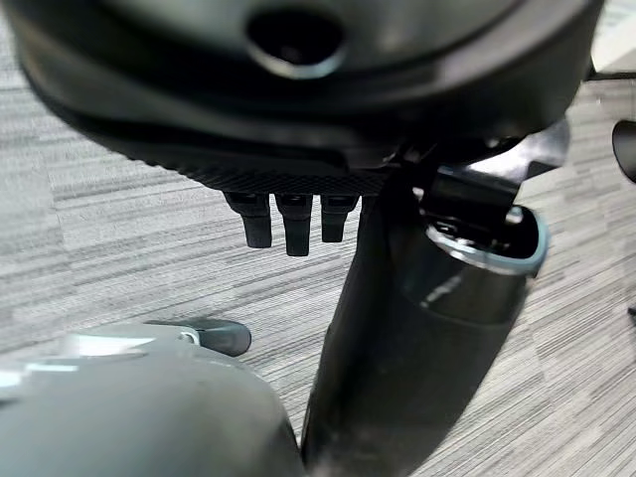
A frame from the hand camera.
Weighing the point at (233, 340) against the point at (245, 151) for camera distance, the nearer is the point at (245, 151).
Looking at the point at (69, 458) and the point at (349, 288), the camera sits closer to the point at (349, 288).
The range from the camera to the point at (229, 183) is 0.09 m.
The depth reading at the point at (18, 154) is 0.47 m.
